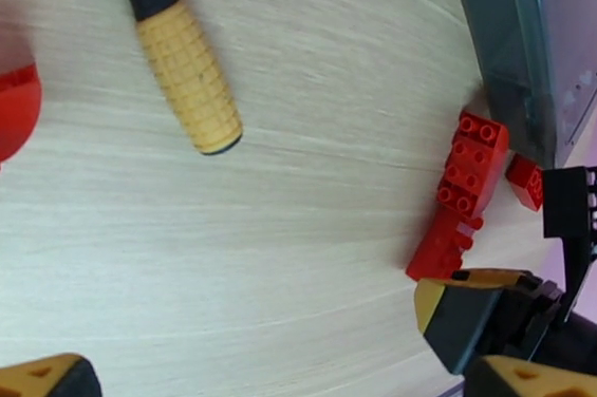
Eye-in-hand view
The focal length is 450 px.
From the camera's view, would pushing the red lego seen at <522, 174> on its left side make it slide toward the small screwdriver seen at <182, 61>? no
For which would a laser rangefinder at the camera measure a shorter light flight time: the small screwdriver seen at <182, 61> or the red lego seen at <522, 174>? the small screwdriver
Is the red lego seen at <522, 174> closer to the image's left edge than to its right edge? no
